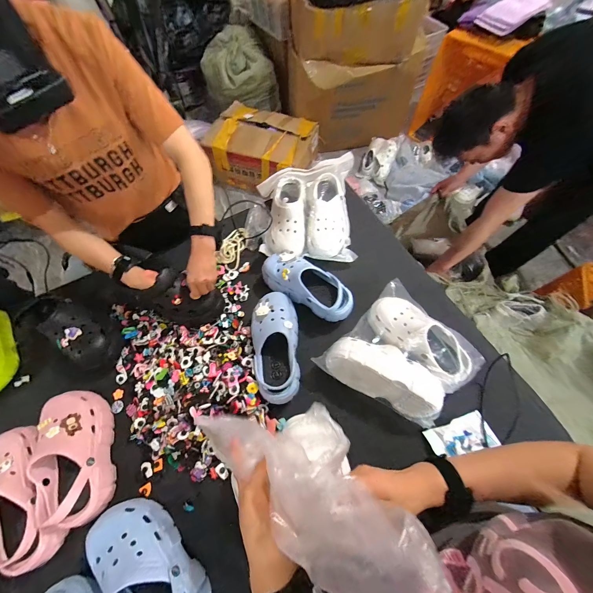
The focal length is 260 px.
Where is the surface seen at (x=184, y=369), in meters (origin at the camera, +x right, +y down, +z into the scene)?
(-0.250, 0.163, 0.588)

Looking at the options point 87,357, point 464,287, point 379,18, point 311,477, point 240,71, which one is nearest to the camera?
point 311,477

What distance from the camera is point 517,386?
0.60 m

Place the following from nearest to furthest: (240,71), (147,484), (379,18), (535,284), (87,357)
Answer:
1. (147,484)
2. (87,357)
3. (379,18)
4. (535,284)
5. (240,71)

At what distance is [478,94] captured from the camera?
0.78 m

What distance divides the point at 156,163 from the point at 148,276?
287 millimetres

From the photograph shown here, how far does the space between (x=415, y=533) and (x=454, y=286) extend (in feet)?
3.16

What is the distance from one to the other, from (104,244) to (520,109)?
3.963 feet

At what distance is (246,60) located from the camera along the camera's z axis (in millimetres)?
1833

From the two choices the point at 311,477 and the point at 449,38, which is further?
the point at 449,38

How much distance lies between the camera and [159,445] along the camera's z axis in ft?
1.91

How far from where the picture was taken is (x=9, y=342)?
686 mm

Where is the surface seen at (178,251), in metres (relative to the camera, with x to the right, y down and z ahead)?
(-0.390, -0.149, 0.870)

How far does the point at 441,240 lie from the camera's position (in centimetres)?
123.8

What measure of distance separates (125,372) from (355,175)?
1.88 meters

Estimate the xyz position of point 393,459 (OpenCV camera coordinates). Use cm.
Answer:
(21.2, 35.6, 57.5)

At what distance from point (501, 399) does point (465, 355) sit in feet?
0.44

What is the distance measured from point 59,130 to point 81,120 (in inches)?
1.86

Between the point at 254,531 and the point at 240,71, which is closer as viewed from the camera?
the point at 254,531

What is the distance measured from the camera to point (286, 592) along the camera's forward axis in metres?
0.31

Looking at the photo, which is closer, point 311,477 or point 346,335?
point 311,477

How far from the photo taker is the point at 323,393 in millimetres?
648

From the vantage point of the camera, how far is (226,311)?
2.394 ft
